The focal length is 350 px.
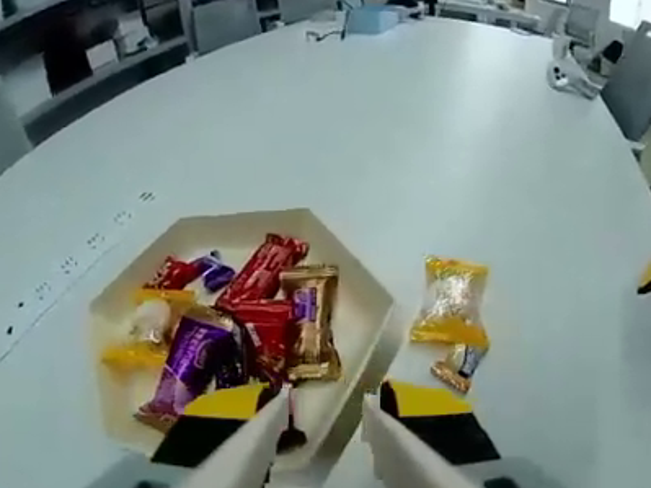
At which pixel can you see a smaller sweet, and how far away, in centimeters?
[459, 366], 18.9 centimeters

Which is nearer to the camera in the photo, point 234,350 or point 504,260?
point 234,350

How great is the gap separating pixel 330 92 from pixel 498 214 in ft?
1.245

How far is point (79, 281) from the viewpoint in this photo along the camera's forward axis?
0.272 meters

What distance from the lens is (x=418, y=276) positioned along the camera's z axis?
0.839 ft

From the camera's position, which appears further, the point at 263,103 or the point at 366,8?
the point at 366,8

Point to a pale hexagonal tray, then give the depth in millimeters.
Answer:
(351, 278), 232 millimeters

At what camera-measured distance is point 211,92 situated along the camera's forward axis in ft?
2.087

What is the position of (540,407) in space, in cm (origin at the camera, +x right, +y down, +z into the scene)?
(13.5, 10.4, 16.8)

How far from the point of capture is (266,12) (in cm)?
241.7

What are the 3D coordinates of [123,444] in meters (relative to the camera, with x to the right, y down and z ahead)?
(-0.112, 0.113, 0.144)

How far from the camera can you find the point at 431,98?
1.683 ft

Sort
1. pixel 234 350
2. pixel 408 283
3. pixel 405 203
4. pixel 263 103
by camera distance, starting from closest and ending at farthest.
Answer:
pixel 234 350 < pixel 408 283 < pixel 405 203 < pixel 263 103

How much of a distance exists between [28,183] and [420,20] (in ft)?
4.960

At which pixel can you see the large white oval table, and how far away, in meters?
(446, 118), 0.455 meters

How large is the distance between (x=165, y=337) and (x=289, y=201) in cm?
18.1

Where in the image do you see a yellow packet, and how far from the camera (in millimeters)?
(451, 301), 215 millimeters

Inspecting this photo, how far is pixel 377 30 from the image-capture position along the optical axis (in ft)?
3.121

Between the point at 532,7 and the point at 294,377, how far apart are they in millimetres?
3592

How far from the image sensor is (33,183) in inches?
17.77

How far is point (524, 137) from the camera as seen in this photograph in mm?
407
